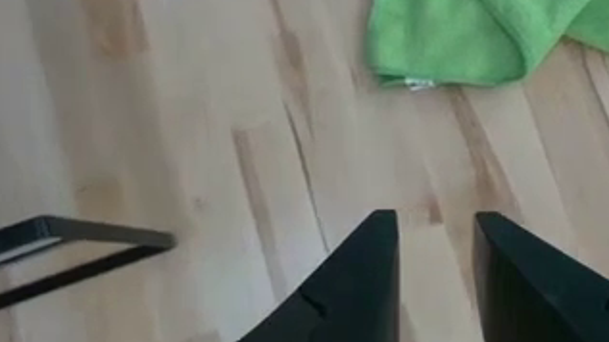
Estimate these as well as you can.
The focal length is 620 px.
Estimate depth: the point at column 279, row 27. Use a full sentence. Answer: The distance between the lens and the point at column 279, row 27 is 48.6 cm.
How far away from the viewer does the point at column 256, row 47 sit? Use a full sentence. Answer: The point at column 256, row 47 appears at a camera distance of 48.6 cm.
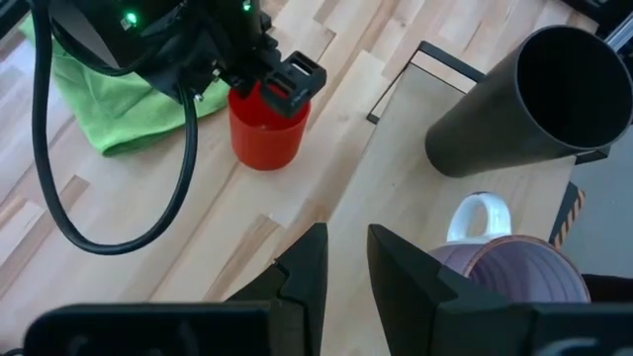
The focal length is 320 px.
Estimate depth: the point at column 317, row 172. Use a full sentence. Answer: The distance between the lens and the point at column 317, row 172 is 43.8 cm.
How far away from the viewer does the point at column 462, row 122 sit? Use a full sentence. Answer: The point at column 462, row 122 appears at a camera distance of 23.8 cm.
